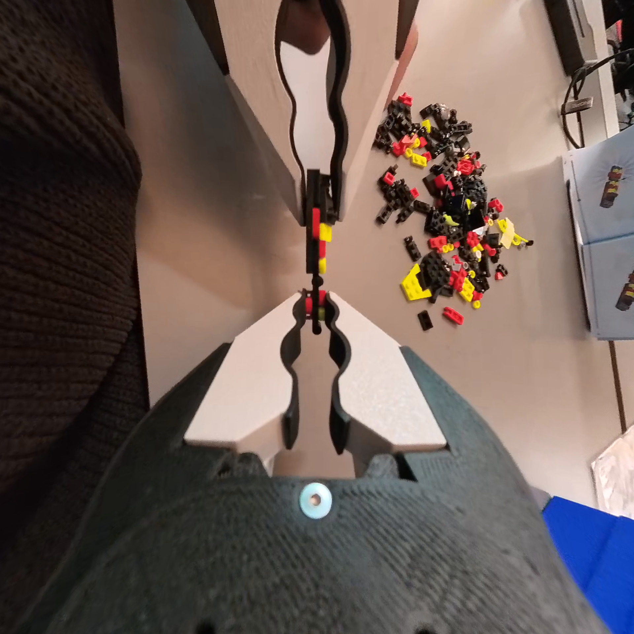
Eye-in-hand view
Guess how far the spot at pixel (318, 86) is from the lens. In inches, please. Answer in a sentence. From where the picture was taken, the spot at pixel (318, 86) is about 8 inches away.
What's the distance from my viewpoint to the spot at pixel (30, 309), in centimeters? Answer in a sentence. Measured from the camera, the spot at pixel (30, 309) is 8 centimeters away.
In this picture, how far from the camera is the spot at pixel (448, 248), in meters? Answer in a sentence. The camera is separated from the spot at pixel (448, 248) by 0.25 meters.
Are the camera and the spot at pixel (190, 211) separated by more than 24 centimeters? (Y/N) N
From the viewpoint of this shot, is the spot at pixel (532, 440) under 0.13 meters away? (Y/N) N
